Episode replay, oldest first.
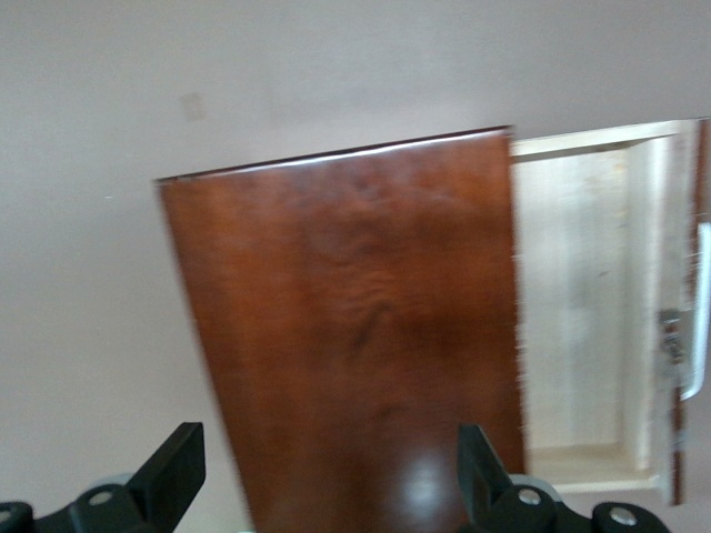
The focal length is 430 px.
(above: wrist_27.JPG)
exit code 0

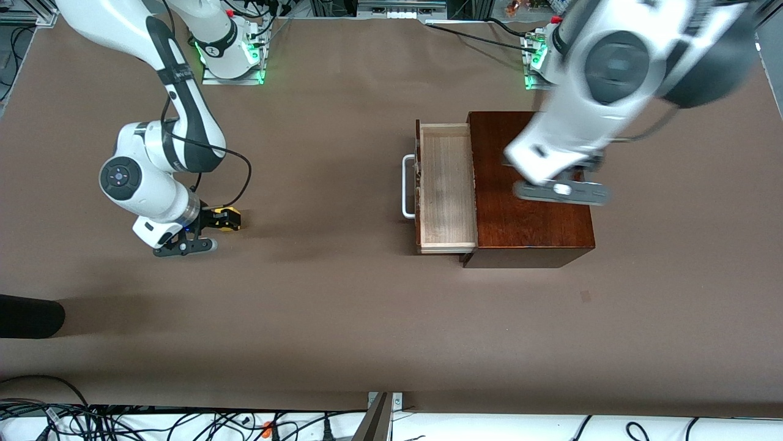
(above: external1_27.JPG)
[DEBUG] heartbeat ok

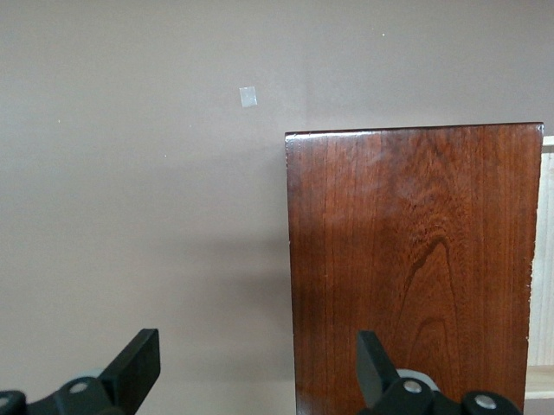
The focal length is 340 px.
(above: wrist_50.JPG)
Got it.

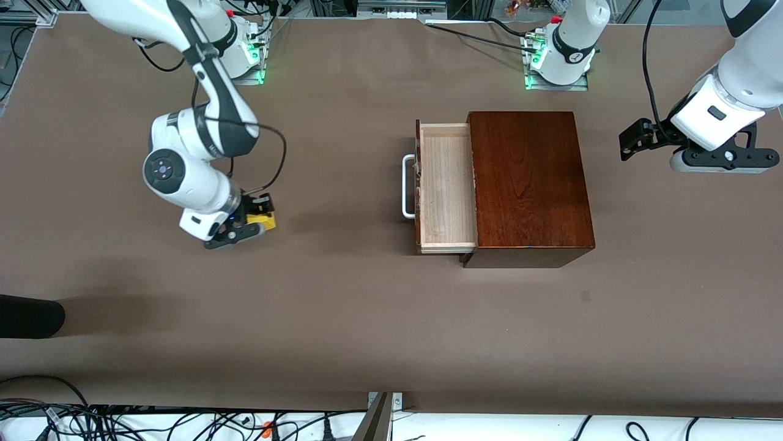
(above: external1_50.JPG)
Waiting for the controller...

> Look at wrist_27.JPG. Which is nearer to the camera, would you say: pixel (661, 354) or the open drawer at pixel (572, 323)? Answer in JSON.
{"value": "pixel (661, 354)"}
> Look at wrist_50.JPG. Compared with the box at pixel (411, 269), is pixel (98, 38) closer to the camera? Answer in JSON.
{"value": false}
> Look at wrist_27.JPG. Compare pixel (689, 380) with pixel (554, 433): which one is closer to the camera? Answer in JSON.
{"value": "pixel (689, 380)"}
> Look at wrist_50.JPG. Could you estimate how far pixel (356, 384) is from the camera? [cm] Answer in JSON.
{"value_cm": 37.3}
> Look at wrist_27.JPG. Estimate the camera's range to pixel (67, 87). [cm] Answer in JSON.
{"value_cm": 51.1}
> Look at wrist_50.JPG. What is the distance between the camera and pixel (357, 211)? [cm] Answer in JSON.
{"value_cm": 34.3}
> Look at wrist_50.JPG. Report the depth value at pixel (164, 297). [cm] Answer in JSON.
{"value_cm": 58.4}
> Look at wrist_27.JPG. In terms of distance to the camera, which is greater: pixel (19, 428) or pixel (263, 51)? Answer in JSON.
{"value": "pixel (19, 428)"}
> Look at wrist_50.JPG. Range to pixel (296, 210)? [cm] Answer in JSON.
{"value_cm": 34.5}
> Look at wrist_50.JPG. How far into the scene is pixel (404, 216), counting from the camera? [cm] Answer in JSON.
{"value_cm": 34.3}
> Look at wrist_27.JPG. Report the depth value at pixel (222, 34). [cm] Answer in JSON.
{"value_cm": 47.4}
